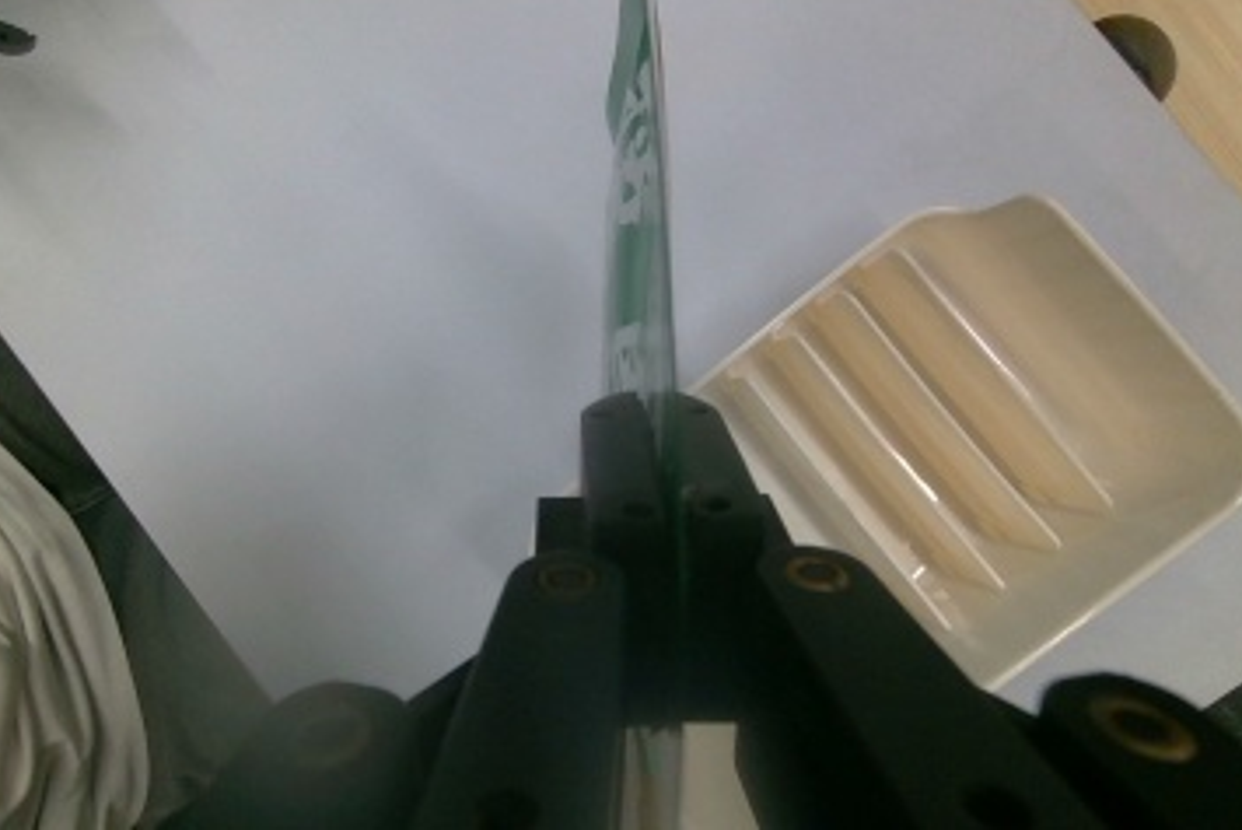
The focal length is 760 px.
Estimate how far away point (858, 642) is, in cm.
6.3
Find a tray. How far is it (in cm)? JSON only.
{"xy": [1163, 400], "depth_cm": 27.2}
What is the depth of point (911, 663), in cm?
6.0
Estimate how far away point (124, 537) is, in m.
0.52
